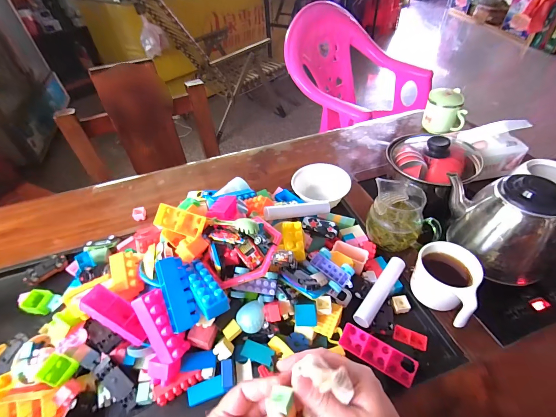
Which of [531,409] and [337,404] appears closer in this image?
[337,404]

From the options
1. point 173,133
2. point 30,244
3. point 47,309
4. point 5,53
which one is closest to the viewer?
point 47,309

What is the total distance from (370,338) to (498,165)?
1.561 feet

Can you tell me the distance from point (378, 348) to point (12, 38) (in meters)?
2.882

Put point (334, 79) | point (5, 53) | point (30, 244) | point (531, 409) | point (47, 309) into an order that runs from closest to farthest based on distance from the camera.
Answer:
point (531, 409) < point (47, 309) < point (30, 244) < point (334, 79) < point (5, 53)

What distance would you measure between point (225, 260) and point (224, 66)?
89.61 inches

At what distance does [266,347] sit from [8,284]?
45.1 centimetres

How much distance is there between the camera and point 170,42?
7.016 feet

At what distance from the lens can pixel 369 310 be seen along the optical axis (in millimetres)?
398

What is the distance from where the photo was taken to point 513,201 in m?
0.379

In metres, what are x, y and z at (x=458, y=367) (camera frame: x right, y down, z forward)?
(0.226, 0.198, 0.357)

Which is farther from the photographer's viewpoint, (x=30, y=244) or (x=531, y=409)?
(x=30, y=244)

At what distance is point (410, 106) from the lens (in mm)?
1469

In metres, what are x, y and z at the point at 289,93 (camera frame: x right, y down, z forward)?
(0.099, -0.999, 2.481)

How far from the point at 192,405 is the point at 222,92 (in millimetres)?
2441

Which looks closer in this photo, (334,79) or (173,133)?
(173,133)

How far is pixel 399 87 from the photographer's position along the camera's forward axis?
145.6cm

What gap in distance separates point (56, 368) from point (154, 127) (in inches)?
28.69

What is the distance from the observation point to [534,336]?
1.272 feet

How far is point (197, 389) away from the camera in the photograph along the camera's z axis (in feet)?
1.192

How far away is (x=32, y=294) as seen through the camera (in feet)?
1.481

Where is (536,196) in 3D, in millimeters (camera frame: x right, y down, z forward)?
(329, -16, 364)

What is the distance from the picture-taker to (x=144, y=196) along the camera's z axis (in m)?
0.661
